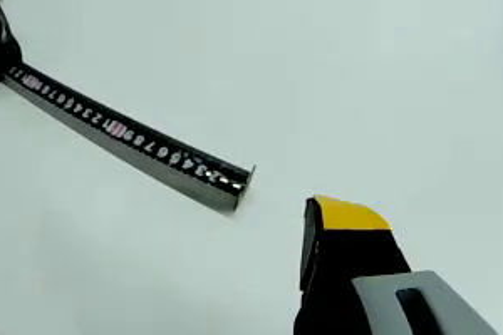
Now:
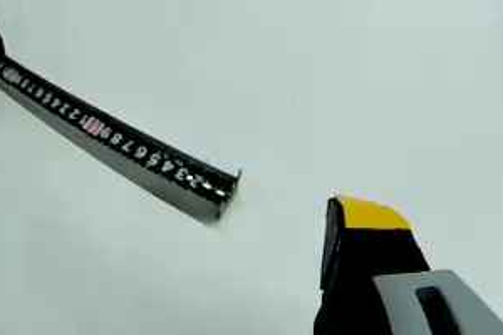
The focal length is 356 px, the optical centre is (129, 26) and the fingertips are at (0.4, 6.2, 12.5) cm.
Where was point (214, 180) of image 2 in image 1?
[230, 175]
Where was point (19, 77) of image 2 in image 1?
[39, 84]
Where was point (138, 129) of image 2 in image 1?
[158, 131]
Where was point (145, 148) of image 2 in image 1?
[166, 148]
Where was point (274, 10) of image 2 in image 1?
[275, 23]
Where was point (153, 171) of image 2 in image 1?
[175, 169]
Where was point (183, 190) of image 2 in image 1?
[203, 184]
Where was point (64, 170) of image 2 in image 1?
[84, 168]
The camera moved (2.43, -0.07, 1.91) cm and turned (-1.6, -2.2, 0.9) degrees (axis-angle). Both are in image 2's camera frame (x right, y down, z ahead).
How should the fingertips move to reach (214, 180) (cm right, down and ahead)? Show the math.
Match in image 1: (230, 175)
Lens distortion: too large to triangulate
Depth ≈ 18.5 cm
Right of the camera ≈ 4.8 cm
Down from the camera ≈ 8.8 cm
Offset = (right, down, depth) - fingertips = (4.8, 8.8, 18.5) - (0.4, 6.2, 12.5) = (4.4, 2.6, 6.0) cm
If I closed now, would that point be between the fingertips? no
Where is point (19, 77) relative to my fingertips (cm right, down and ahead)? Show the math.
Match in image 1: (39, 84)
Lens distortion: small
Without the rotation = (39, 84) rotated by (1.6, 2.2, -0.9) degrees = (55, 75)
Disparity in x = 55 - 19 = 36 px
Pixels from centre = 55 - 129 = -74 px
Depth = (focal length * move right - pixels from centre * move ahead) / disparity = (356 * 2.43 - (-74) * 1.91) / 36 = (865.08 - (-141.34)) / 36 = 1006.42 / 36 = 28.0 cm
Right of the camera ≈ -9.1 cm
Down from the camera ≈ 4.3 cm
Offset = (right, down, depth) - fingertips = (-9.1, 4.3, 28.0) - (0.4, 6.2, 12.5) = (-9.5, -1.9, 15.5) cm
If I closed now, would that point be between the fingertips? no
